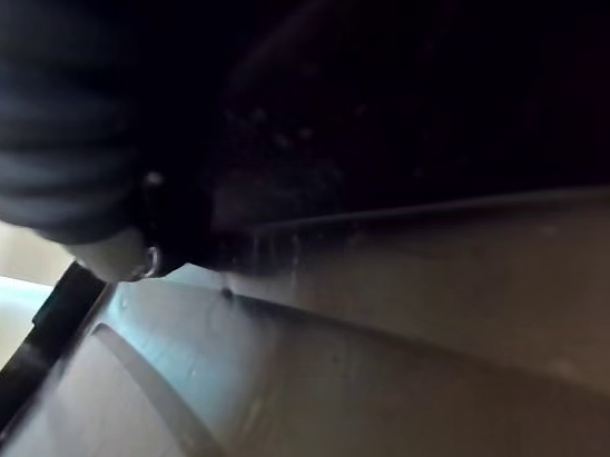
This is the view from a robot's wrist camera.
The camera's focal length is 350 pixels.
What distance separates the point at (166, 294) from the camera?
Answer:
roughly 4.8 inches
Between the point at (527, 262) and the point at (272, 225), how far is it?
Answer:
roughly 2.1 inches
Determine whether the point at (527, 262) is positioned at a distance of less than 0.9 inches from the camera. Reply YES or NO.
Answer:
NO
Please determine how far apart the point at (228, 344) and the point at (350, 360) are.
Answer:
roughly 1.5 inches
Camera distance of the point at (350, 360)?
Answer:
roughly 2.5 inches
If I'm looking through this camera, how far away is the point at (272, 225)?
Answer:
roughly 3.5 inches
